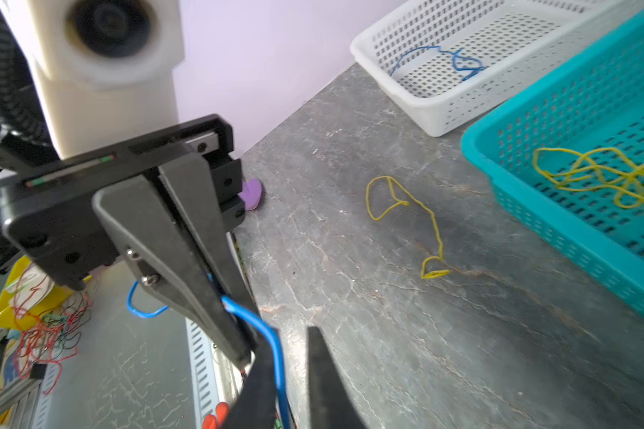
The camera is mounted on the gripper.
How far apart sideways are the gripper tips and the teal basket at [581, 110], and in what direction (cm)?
33.5 cm to the right.
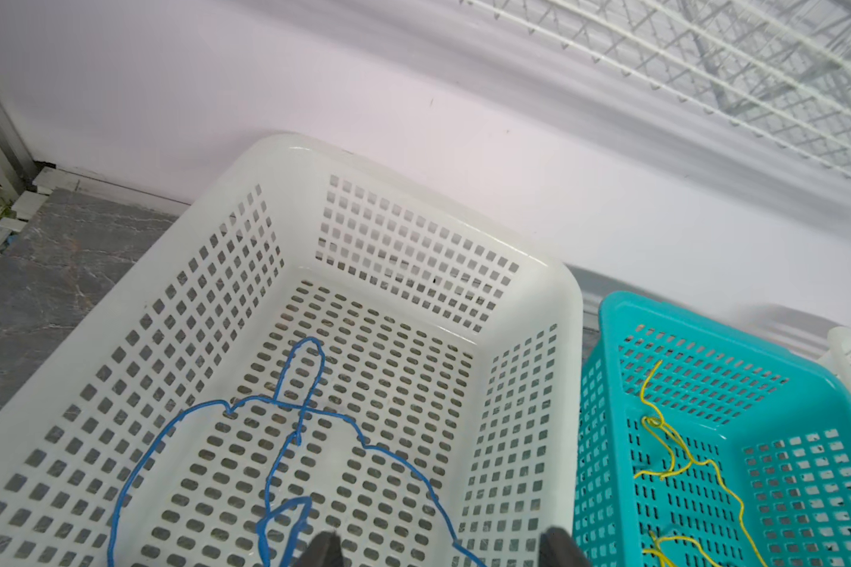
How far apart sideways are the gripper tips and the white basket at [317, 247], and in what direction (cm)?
9.8 cm to the left.
